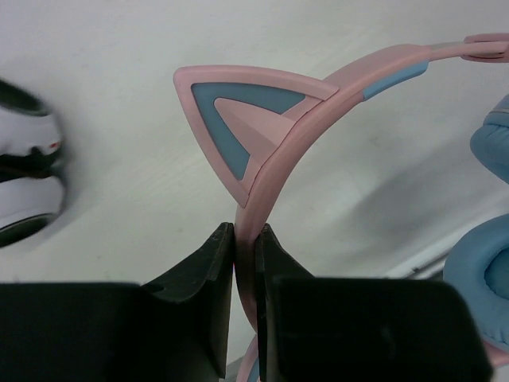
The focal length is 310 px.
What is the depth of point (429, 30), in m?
0.276
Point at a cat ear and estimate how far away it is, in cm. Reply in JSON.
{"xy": [241, 109], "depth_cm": 10.7}
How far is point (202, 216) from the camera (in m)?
0.313
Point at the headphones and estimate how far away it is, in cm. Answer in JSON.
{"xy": [30, 137], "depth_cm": 24.0}
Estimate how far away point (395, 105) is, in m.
0.286
